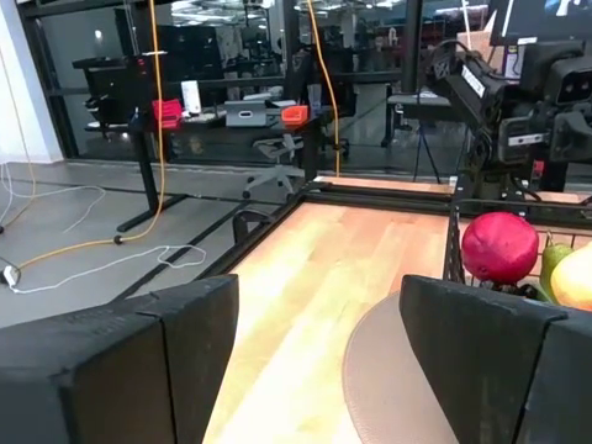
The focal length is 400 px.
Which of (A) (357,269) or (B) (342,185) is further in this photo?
(B) (342,185)

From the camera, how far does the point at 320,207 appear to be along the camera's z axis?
0.976 m

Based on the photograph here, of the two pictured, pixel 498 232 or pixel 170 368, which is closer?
pixel 170 368

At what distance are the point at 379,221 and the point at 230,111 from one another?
8.074ft

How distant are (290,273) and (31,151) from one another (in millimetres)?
5548

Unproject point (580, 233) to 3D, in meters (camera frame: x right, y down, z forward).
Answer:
(0.502, 0.021, 0.713)

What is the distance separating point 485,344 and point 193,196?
388.8 centimetres

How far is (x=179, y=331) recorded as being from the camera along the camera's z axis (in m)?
0.065

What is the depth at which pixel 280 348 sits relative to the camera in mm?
508

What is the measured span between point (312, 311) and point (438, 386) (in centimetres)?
50.5

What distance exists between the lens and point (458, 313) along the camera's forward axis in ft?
0.259

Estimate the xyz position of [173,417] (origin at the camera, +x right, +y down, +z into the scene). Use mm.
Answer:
(-19, 30, 61)

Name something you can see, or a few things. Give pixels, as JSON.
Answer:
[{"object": "basket", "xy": [458, 252]}]

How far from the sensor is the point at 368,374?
45.4cm

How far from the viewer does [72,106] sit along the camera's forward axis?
4.827 m

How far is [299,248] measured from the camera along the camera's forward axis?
78.1 cm

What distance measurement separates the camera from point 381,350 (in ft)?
1.602
